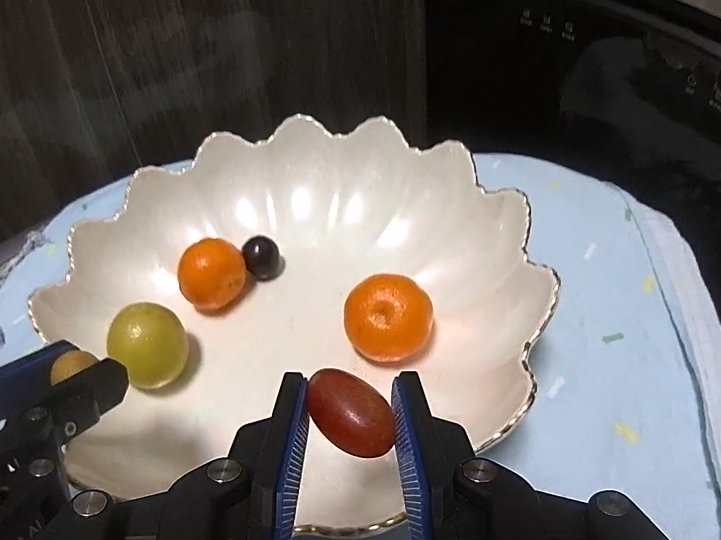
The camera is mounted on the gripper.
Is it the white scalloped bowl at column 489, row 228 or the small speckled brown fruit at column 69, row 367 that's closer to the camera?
The small speckled brown fruit.
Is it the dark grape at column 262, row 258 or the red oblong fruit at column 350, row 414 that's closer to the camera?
The red oblong fruit.
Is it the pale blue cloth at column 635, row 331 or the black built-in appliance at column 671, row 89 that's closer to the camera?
The pale blue cloth.
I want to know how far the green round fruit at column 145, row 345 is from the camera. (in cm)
21.7 centimetres.
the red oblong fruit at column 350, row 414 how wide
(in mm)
18 millimetres.
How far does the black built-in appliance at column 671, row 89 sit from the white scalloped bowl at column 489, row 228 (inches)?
9.1 inches.
